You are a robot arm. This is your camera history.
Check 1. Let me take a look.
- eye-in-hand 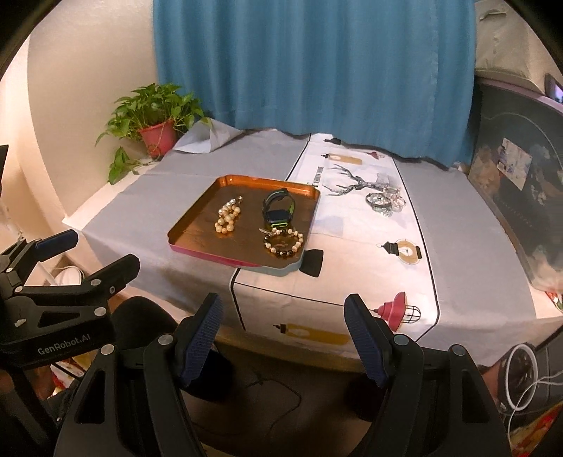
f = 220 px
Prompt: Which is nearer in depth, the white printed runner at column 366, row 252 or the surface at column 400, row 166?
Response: the white printed runner at column 366, row 252

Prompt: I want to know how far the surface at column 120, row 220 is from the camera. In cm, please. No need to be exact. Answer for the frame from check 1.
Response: 44 centimetres

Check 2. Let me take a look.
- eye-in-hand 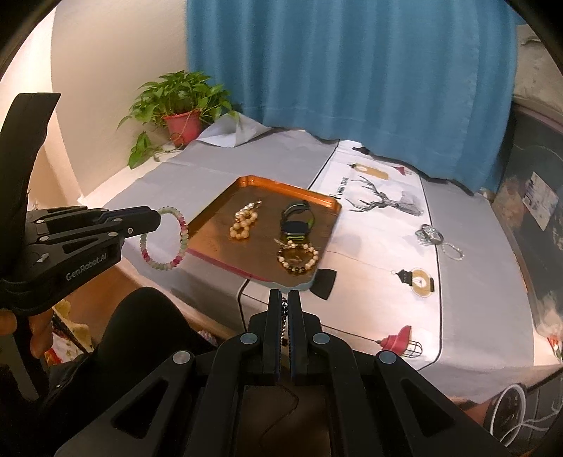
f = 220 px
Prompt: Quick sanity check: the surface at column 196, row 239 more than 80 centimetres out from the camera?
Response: no

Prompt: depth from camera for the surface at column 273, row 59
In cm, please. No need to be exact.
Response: 57 centimetres

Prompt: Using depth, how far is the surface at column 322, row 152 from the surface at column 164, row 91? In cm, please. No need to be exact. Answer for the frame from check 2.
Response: 57 centimetres

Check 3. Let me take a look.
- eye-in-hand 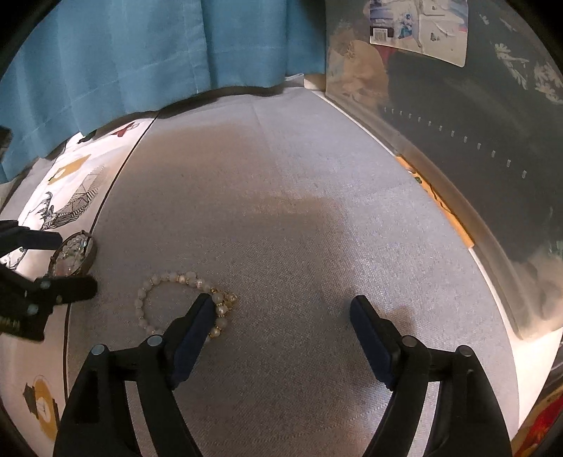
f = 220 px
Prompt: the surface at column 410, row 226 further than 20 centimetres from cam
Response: no

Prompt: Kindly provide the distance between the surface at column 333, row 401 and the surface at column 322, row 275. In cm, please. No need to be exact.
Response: 8 centimetres

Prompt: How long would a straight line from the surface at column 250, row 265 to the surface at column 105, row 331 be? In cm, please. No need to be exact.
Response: 12 centimetres

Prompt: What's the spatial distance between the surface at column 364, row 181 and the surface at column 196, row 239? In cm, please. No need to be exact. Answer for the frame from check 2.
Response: 46 centimetres

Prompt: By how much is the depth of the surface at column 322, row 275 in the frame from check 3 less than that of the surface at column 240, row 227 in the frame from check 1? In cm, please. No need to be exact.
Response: 27 centimetres

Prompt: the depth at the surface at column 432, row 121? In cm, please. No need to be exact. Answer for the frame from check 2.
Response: 49 centimetres

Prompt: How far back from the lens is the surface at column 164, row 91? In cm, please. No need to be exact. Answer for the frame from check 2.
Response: 49 centimetres

